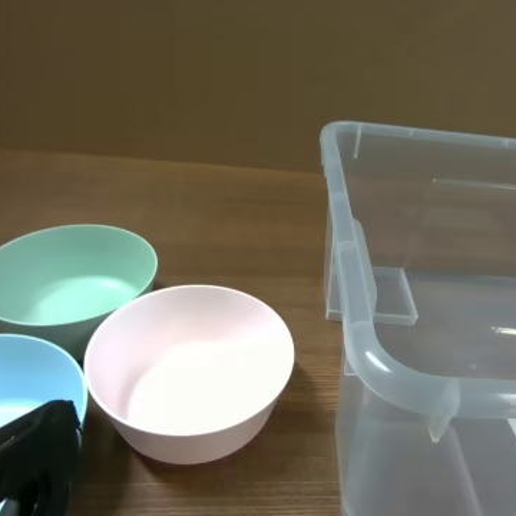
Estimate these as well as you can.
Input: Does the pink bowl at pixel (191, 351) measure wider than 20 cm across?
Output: no
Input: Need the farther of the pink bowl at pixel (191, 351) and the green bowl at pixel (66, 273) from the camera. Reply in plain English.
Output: The green bowl is further away.
